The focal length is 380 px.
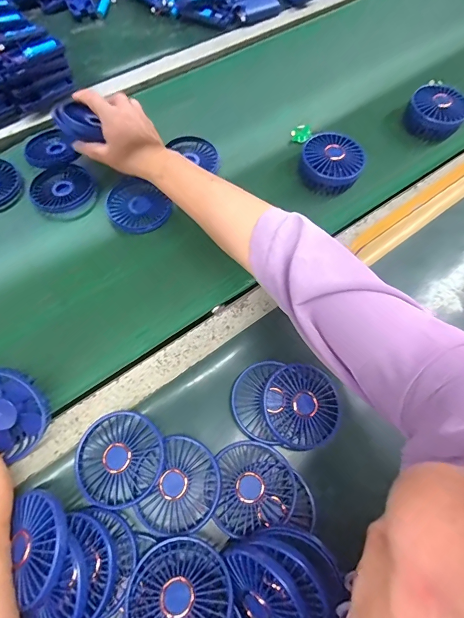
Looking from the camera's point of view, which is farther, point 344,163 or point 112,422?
point 344,163

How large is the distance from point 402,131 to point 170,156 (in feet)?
1.29

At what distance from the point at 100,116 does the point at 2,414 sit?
0.36 meters

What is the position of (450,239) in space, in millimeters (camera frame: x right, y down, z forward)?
(300, -95, 530)

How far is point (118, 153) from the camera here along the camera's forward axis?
0.46 metres

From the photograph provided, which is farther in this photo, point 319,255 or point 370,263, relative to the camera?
point 370,263

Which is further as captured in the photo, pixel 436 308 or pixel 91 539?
pixel 436 308

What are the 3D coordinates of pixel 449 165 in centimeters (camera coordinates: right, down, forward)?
(32.3, -21.4, 57.3)

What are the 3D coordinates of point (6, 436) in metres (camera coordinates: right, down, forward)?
(-0.220, 0.124, 0.365)

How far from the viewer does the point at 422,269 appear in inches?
20.30

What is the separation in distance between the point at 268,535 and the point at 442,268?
39.8 cm

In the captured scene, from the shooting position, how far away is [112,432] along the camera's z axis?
14.98 inches

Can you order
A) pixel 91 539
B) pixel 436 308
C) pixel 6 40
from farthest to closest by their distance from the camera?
1. pixel 6 40
2. pixel 436 308
3. pixel 91 539

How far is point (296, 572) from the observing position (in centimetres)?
31.3

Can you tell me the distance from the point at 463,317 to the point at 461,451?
328mm

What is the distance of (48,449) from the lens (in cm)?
38.1

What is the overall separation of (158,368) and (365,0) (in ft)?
2.84

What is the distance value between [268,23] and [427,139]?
37.8 centimetres

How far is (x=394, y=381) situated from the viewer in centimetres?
27.2

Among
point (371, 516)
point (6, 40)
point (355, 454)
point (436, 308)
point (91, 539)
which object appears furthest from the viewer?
point (6, 40)

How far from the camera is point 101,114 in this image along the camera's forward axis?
46.7cm

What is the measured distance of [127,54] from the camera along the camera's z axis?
0.65 m

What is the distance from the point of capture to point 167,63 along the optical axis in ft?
2.26
